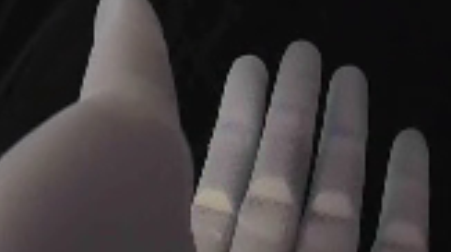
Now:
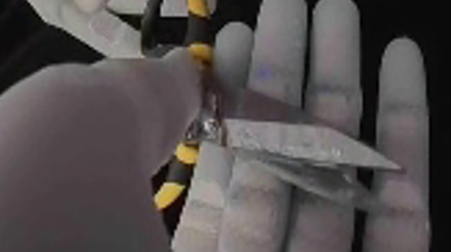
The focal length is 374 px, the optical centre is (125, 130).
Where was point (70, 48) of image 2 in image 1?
[64, 45]
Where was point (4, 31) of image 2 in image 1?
out of view
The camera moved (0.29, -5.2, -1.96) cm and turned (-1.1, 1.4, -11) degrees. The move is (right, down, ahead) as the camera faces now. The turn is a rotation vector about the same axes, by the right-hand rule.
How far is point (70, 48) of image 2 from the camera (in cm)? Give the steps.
In image 1: (64, 45)
Lens distortion: too large to triangulate
Depth ≈ 99.1 cm
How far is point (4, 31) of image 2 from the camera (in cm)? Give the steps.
In image 1: out of view, so can't triangulate
Depth ≈ 129.3 cm
